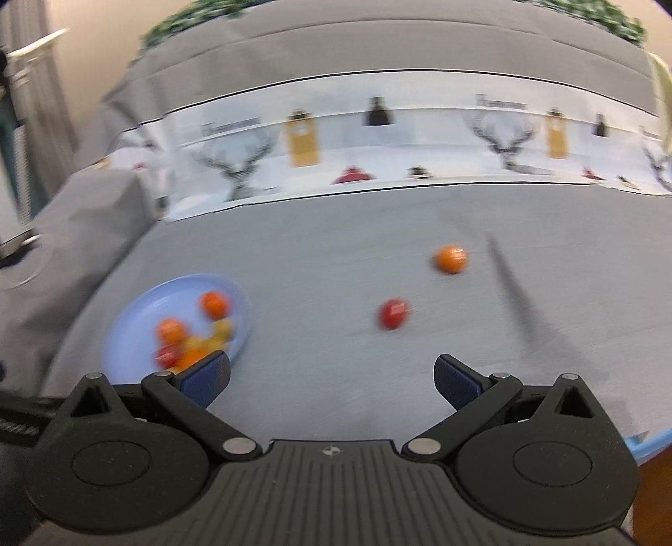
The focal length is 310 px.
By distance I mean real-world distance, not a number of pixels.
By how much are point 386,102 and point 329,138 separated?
146mm

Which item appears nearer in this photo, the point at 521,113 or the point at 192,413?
the point at 192,413

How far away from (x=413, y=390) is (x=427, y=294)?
13.0 cm

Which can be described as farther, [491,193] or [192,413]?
[491,193]

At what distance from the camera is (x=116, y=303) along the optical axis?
1.344 feet

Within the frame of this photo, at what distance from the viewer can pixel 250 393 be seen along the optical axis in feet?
0.948

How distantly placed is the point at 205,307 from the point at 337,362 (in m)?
0.172

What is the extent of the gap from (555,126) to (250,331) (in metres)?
0.796

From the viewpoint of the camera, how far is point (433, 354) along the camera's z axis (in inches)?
11.75

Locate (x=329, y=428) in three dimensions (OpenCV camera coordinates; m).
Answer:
(-0.004, 0.129, 0.254)

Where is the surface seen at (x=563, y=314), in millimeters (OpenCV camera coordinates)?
(272, 39, 298)

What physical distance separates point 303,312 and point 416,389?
0.528 feet

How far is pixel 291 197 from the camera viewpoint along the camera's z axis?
60.2 centimetres

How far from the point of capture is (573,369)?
9.56 inches

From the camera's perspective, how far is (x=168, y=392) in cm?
7.5

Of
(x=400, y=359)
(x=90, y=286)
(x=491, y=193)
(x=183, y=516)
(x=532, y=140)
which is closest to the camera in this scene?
(x=183, y=516)

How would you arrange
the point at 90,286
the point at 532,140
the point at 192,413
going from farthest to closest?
the point at 532,140
the point at 90,286
the point at 192,413

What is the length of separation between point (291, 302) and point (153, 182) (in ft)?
1.480

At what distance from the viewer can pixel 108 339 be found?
324 mm

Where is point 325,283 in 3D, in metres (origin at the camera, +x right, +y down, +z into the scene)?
(-0.010, 0.003, 0.403)

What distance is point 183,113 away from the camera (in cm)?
58.5

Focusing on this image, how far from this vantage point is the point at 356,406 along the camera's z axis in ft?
0.877

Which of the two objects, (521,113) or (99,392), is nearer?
(99,392)
